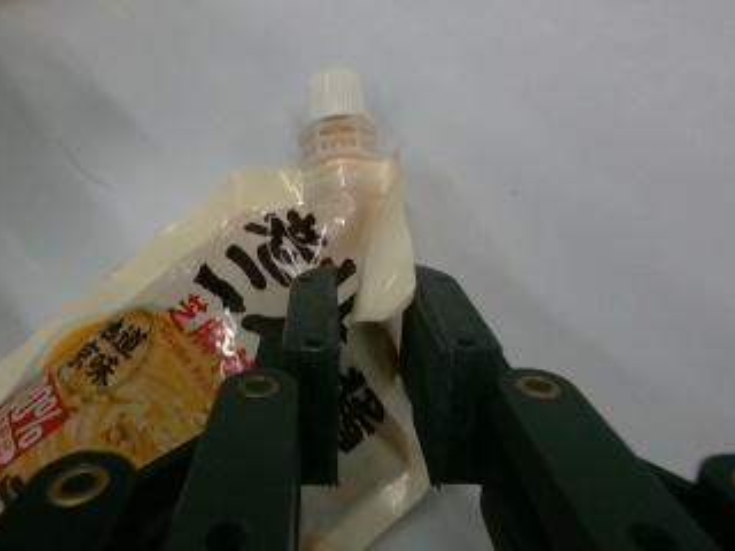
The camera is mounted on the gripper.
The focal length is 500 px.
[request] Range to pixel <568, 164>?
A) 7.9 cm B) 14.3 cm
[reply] B
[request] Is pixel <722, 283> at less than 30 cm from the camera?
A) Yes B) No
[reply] A
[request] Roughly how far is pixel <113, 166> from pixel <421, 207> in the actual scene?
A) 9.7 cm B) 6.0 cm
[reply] A
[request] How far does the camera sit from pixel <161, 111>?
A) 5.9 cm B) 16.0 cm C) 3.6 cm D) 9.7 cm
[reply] B
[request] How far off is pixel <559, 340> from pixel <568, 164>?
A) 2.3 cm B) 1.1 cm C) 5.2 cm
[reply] C
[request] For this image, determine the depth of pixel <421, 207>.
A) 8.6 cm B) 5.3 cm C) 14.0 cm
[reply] C
